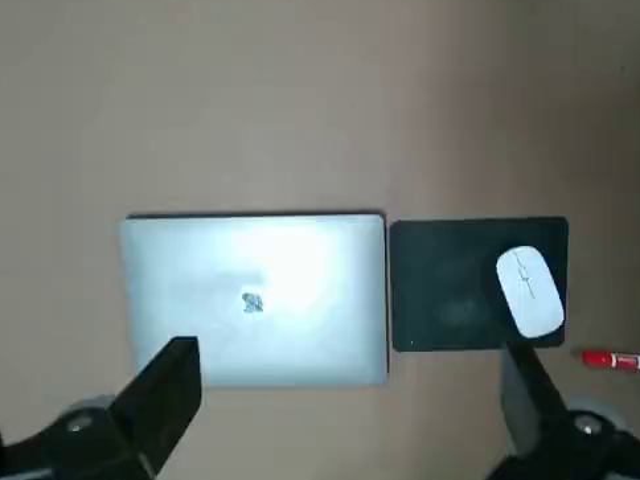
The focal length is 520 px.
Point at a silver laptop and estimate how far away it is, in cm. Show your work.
Position in the image: (280, 294)
Opposite edges: (129, 303), (384, 300)
Size in the image = √((384 − 129)² + (303 − 300)²) = 255 px
Physical size ≈ 30.3 cm
Distance from the camera = focal length × physical size / size in the image = 520 × 30.3 / 255 = 61.8 cm
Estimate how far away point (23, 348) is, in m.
0.622
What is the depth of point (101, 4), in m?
0.556
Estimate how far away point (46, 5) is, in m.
0.556
